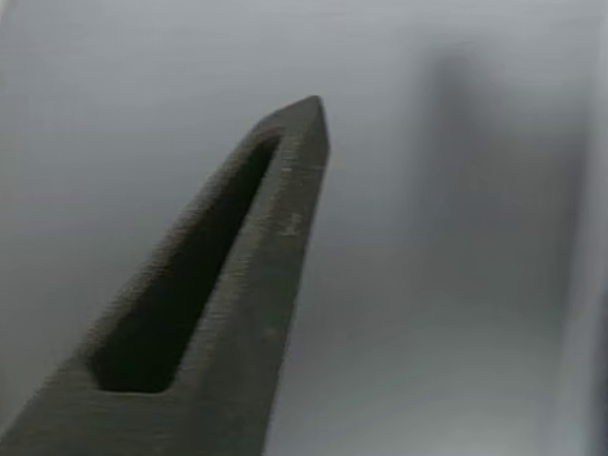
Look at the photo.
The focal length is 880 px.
Q: Estimate the camera's range to point <400, 452>. Give it in mm. Roughly is fine. Tell me briefly.
A: Looks like 185 mm.
Q: Depth estimate for point <495, 11>, please. Give it in mm. Roughly is fine. Answer in a sentence.
A: It's 181 mm away.
Q: Let me check the distance from point <495, 11> to point <526, 401>. Give it in mm. Roughly is fine. Tell me briefly.
A: Looks like 82 mm.
Q: Camera distance of point <347, 97>, in mm? Roughly is fine. Tell me briefly.
A: Somewhere near 189 mm.
Q: Checking: how far is point <42, 170> from my camera right now, in mm? Roughly is fine. Tell me briefly.
A: Estimated at 196 mm.
Q: Please report the distance between the lens and point <523, 201>. Give it in mm. Roughly is fine. Answer in a sentence.
A: It's about 179 mm away.
